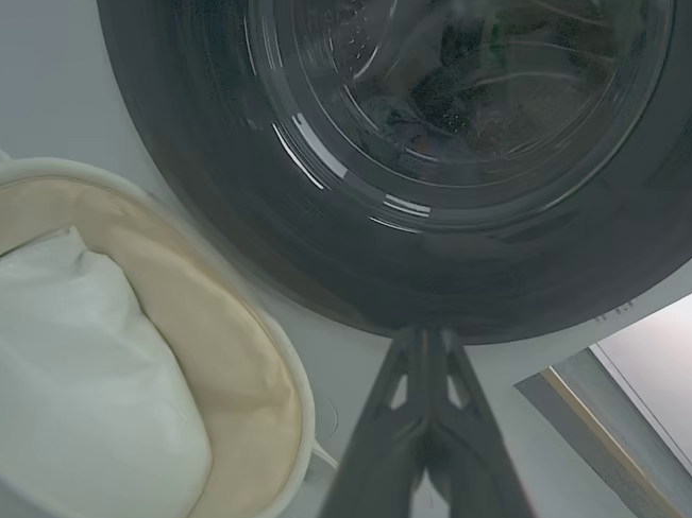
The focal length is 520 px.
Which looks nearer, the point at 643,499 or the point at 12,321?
the point at 12,321

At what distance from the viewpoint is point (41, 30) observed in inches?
18.67

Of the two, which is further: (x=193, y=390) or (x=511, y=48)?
(x=193, y=390)

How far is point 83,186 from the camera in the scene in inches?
18.73

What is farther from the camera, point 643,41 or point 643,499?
point 643,499

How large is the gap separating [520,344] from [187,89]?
362 millimetres

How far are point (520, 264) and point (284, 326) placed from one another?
0.261 m

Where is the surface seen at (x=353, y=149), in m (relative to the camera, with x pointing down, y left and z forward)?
(-0.096, -0.008, 0.469)

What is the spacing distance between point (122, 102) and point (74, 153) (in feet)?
0.261

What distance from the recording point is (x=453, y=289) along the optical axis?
0.449 meters

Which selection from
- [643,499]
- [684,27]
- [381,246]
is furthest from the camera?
[643,499]

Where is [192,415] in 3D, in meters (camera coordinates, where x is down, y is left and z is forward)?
(0.154, 0.147, 0.534)

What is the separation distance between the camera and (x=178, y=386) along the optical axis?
1.778 feet

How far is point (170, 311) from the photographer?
54.2 cm

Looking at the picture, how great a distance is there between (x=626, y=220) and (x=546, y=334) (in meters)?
0.145

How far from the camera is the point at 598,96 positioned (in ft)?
1.236

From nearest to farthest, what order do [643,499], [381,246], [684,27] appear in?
[684,27], [381,246], [643,499]

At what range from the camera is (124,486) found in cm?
45.4

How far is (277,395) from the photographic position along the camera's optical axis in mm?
502

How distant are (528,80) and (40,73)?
16.20 inches

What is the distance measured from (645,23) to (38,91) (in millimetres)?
501

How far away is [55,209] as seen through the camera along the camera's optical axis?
48.4 centimetres

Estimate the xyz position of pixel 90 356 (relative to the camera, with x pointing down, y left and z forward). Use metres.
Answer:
(0.087, 0.222, 0.499)
